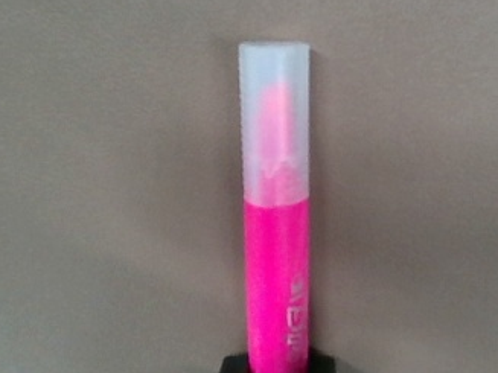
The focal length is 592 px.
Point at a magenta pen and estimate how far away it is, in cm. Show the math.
Position in the image: (276, 272)
Opposite edges: (245, 288), (310, 288)
Span in pixels = 310 - 245 = 65 px
Real span: about 1.5 cm
Distance from the camera = focal length * real span / span in pixels = 592 * 1.5 / 65 = 13.7 cm
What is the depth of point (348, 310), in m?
0.150
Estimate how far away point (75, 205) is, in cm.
14.7
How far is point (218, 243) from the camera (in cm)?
14.7
